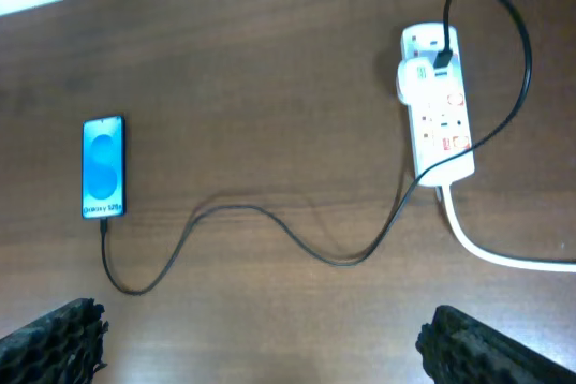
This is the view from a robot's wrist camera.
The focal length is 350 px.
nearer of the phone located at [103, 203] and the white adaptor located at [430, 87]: The white adaptor
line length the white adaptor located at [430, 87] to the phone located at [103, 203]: 47.9 centimetres
